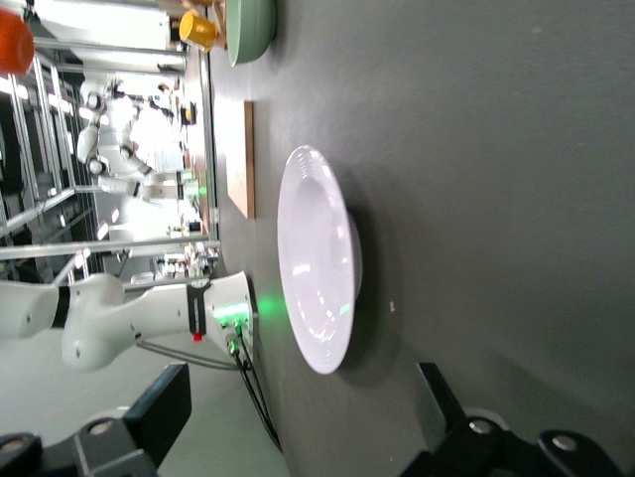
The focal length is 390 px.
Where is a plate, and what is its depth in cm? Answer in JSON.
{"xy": [318, 240], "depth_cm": 40.0}
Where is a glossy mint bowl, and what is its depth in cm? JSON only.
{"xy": [250, 19], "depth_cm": 51.3}
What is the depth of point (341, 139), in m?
0.360
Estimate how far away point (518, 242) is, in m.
0.180
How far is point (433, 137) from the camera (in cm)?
23.4
